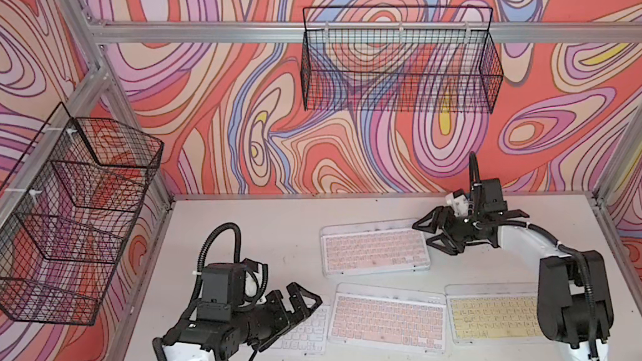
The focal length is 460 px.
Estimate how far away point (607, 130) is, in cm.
111.9
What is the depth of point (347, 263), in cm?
106.7
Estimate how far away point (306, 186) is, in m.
1.247
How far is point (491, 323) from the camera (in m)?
0.982
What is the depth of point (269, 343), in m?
0.758
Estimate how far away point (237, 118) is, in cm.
108.7
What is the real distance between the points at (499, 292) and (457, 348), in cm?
17.2
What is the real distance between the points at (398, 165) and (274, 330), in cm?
61.6
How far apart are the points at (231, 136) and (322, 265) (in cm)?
38.9
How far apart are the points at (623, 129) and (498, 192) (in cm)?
43.7
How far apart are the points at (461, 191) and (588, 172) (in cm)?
40.5
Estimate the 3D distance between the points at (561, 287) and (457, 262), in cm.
38.7
